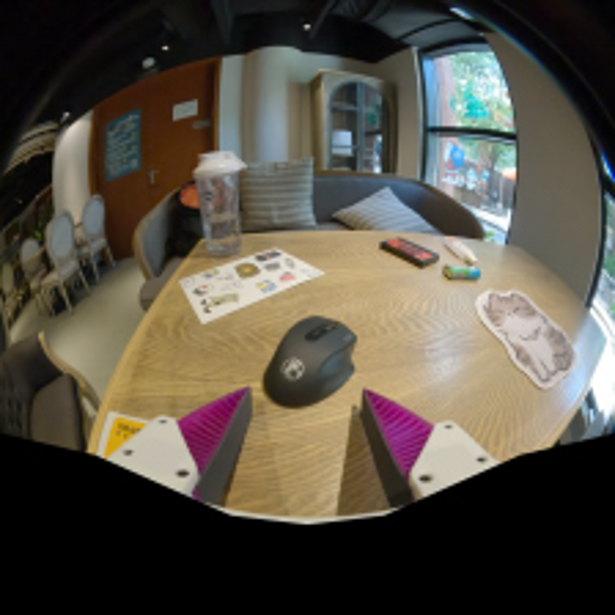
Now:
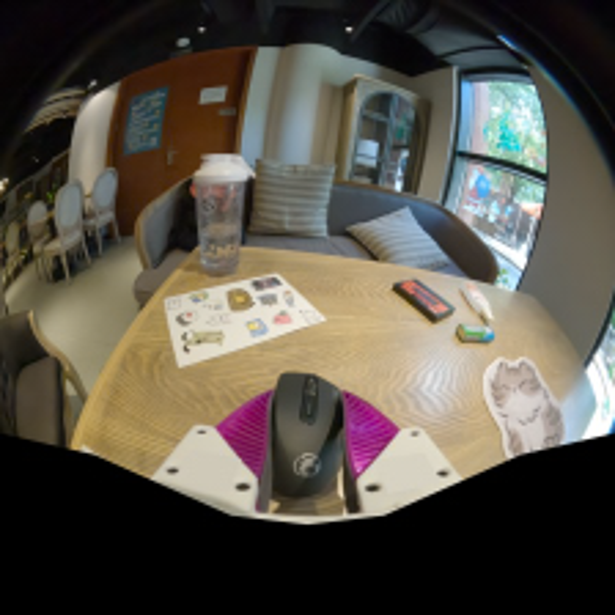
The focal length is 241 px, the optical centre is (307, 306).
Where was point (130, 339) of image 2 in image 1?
[152, 314]
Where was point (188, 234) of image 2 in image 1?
[184, 241]
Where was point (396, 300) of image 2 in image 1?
[385, 255]
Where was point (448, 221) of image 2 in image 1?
[429, 193]
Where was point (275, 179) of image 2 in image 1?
[259, 179]
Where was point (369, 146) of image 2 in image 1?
[342, 137]
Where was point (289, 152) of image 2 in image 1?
[267, 153]
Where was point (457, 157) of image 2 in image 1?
[429, 133]
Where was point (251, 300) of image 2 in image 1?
[257, 269]
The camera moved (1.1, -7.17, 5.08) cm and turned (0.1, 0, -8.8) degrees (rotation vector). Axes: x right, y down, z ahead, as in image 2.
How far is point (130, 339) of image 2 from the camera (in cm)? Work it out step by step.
Same point in image 1: (152, 314)
Lens distortion: too large to triangulate
Depth by eye ≈ 27.5 cm
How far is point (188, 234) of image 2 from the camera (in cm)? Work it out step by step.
Same point in image 1: (184, 241)
Lens distortion: too large to triangulate
Depth by eye ≈ 103.6 cm
